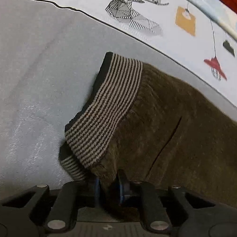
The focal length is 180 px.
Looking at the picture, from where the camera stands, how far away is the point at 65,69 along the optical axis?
0.222 m

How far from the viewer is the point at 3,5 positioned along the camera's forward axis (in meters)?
0.222

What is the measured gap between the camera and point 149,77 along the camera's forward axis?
0.631 ft

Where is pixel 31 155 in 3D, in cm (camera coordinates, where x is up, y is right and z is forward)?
(-4.1, -9.7, 17.5)

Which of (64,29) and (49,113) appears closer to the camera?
(49,113)

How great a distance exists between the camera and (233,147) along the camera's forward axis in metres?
0.260

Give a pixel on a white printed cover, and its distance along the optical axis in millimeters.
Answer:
[137,5], 328 millimeters

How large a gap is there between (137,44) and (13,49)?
0.657ft

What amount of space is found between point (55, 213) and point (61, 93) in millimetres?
170

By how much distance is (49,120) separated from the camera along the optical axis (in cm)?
19.4

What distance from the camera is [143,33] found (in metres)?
0.298

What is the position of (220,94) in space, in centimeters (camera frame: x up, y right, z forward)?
(5.3, 21.5, 32.4)

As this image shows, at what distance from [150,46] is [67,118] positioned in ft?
0.643

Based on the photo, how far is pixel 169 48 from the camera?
308mm

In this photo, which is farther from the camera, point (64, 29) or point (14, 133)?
point (64, 29)

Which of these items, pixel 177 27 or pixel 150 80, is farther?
pixel 177 27

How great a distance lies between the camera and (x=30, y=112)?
0.621 ft
